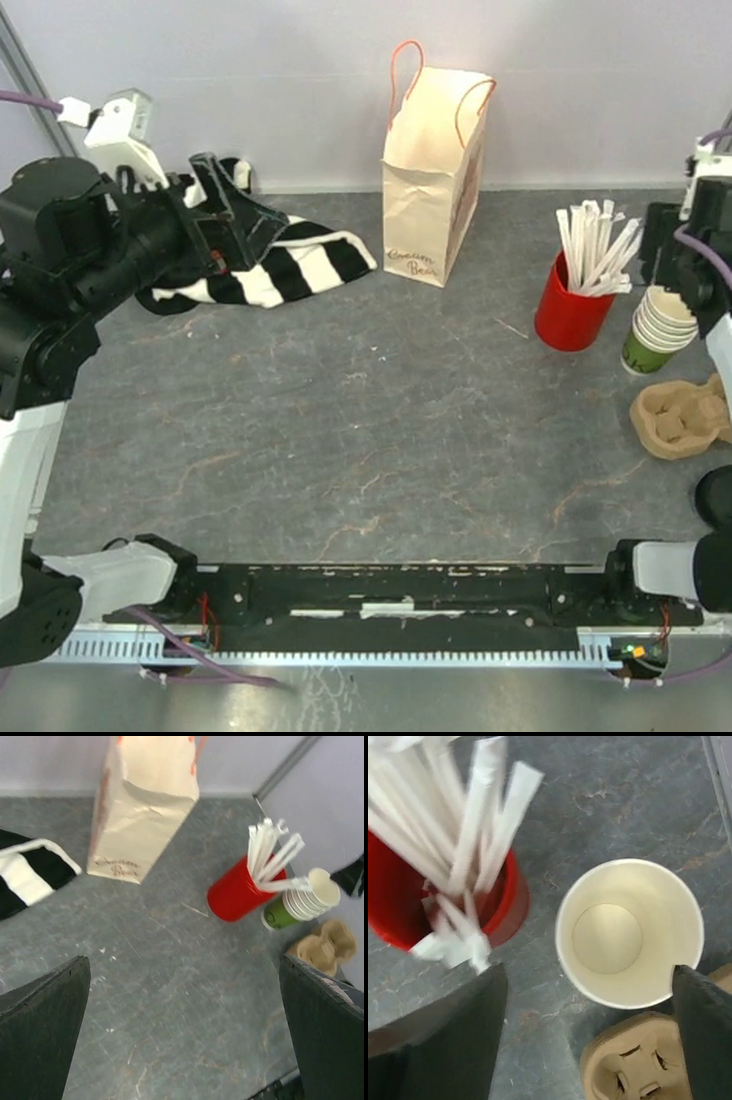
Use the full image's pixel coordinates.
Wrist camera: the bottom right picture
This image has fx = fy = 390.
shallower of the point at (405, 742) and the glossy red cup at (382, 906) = The point at (405, 742)
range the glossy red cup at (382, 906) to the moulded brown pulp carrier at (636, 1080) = 266 mm
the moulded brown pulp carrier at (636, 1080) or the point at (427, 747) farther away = The moulded brown pulp carrier at (636, 1080)
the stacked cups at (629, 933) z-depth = 325 mm
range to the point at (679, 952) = 244 mm
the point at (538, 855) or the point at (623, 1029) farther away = The point at (538, 855)
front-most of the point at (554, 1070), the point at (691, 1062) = The point at (691, 1062)
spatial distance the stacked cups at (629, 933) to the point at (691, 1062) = 215 mm
